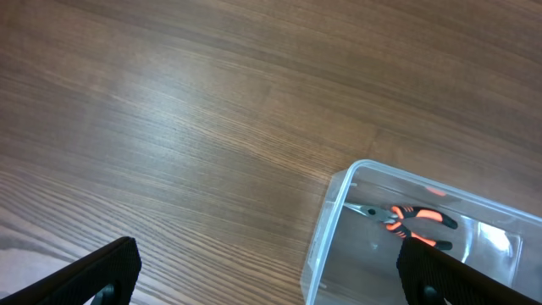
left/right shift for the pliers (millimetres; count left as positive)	-164
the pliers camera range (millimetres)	378
